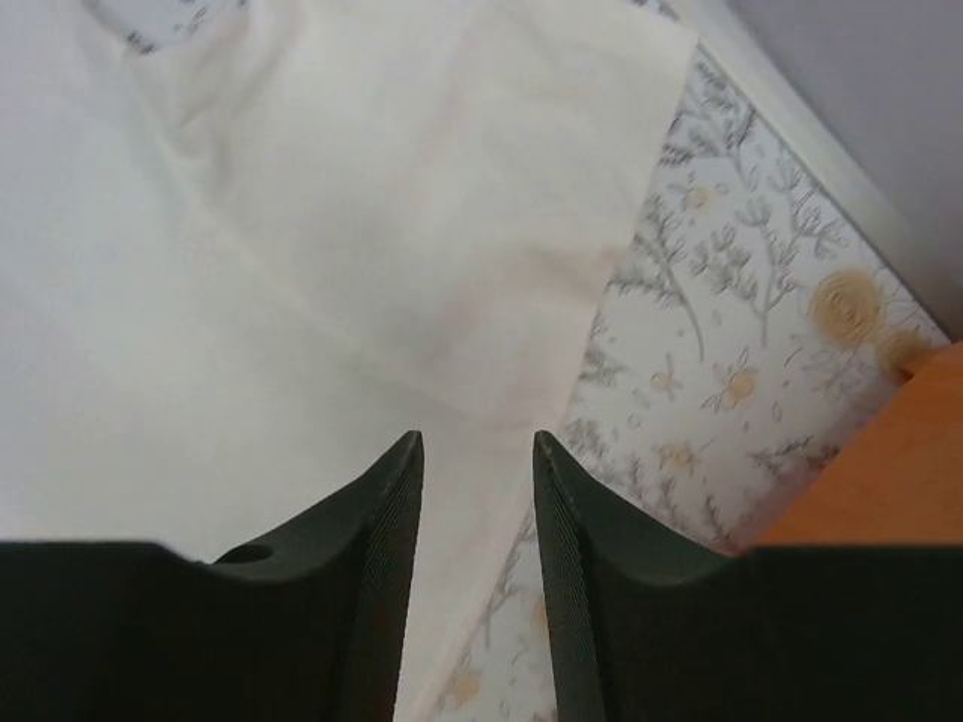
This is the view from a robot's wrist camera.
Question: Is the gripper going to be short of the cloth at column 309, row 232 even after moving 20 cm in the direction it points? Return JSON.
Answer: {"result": false}

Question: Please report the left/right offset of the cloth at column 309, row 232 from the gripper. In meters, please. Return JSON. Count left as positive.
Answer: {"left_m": 0.077}

